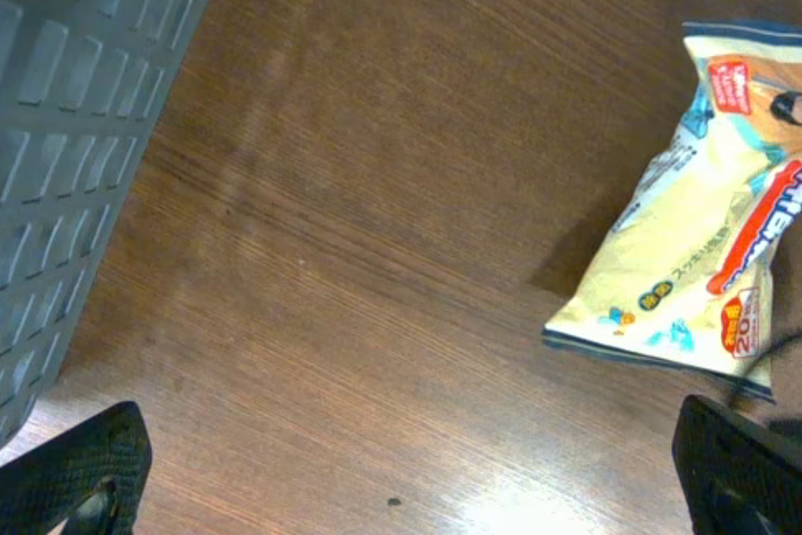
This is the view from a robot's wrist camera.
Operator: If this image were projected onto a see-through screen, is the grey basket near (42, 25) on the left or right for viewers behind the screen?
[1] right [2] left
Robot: 1
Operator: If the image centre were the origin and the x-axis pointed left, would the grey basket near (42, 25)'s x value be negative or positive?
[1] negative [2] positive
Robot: 2
